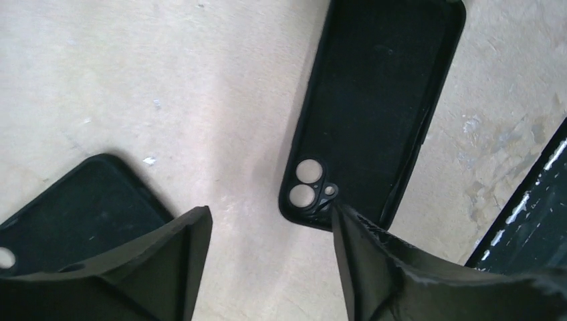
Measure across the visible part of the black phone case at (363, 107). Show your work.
Physical size ~ 8.0 cm
Edge pixels: (306, 91), (428, 126)
Size in the image = sqrt((428 - 306)**2 + (126 - 91)**2) = 127 px
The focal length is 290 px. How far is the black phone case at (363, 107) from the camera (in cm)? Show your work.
Distance = focal length * physical size / size in the image = 290 * 8.0 / 127 = 18.3 cm
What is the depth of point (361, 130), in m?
0.178
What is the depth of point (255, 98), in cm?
17.5
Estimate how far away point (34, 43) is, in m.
0.166
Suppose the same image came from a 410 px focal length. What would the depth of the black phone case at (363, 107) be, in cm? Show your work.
Distance = focal length * physical size / size in the image = 410 * 8.0 / 127 = 25.8 cm
